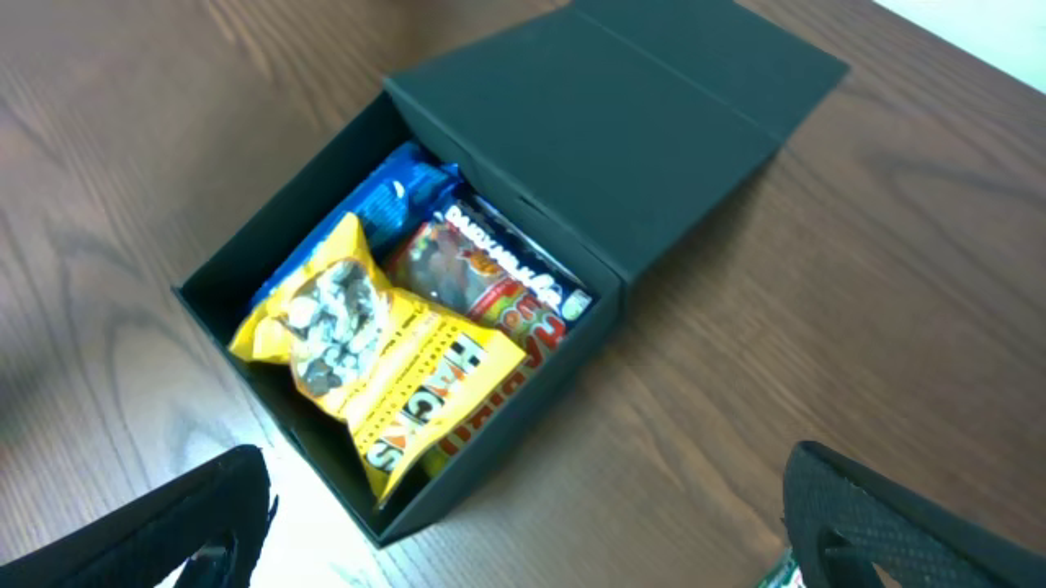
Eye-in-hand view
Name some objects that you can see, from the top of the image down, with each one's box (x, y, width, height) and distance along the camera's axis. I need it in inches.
black box: [177, 0, 668, 546], 13.2 in
blue snack package: [250, 140, 214, 167], 13.6 in
yellow snack bag: [229, 214, 296, 291], 11.8 in
red snack package: [384, 220, 183, 255], 13.7 in

